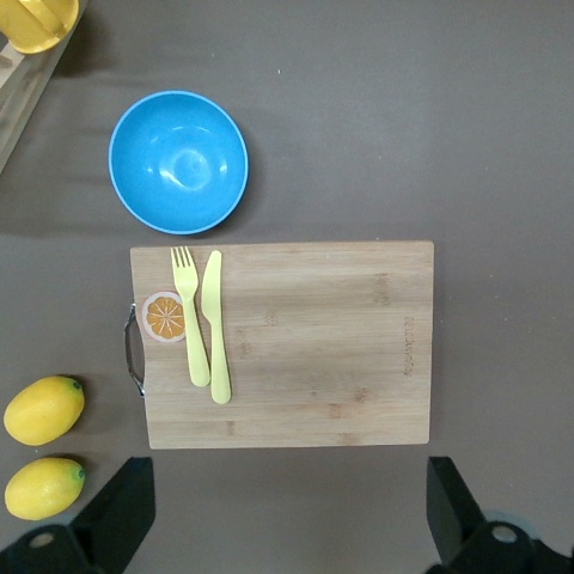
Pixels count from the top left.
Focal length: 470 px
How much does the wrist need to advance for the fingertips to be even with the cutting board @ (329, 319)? 0.353 meters
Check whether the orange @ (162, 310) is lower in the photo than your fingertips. no
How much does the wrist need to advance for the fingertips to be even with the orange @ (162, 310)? 0.348 meters
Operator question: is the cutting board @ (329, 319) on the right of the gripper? yes
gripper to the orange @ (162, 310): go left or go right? left
